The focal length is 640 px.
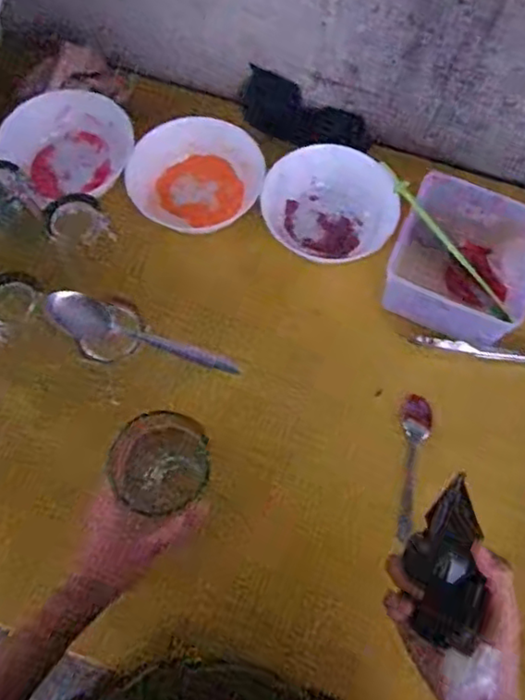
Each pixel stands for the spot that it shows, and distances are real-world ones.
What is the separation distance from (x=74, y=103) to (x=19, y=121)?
6.2 centimetres

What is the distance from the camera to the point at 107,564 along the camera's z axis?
53.5 centimetres

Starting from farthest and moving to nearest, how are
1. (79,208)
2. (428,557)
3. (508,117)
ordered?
(508,117)
(79,208)
(428,557)

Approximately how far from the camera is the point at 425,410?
24.78 inches

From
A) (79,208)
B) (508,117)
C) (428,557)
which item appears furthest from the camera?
(508,117)

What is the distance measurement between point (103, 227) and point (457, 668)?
44.8 cm

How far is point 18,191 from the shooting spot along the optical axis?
0.584 metres

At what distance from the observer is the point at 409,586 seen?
44.3 centimetres

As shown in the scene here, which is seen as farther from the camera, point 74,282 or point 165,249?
point 165,249

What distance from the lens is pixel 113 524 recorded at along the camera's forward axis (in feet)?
1.761

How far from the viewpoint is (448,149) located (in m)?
0.715

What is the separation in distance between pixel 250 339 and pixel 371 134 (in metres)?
0.284

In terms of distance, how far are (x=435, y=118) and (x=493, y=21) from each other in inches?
5.49

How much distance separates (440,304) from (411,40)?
0.264 metres

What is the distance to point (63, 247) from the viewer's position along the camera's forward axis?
0.583 meters

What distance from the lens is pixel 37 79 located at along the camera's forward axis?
0.701 metres

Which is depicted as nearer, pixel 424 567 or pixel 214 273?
pixel 424 567

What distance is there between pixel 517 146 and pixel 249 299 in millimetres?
343

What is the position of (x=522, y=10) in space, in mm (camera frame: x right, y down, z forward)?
(230, -300, 528)

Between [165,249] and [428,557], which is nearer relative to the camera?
[428,557]

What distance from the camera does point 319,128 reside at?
2.466ft

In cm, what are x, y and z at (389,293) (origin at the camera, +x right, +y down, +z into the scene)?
(12.9, -5.8, 63.7)

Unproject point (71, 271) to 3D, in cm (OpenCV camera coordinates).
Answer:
(-17.5, -7.4, 59.3)
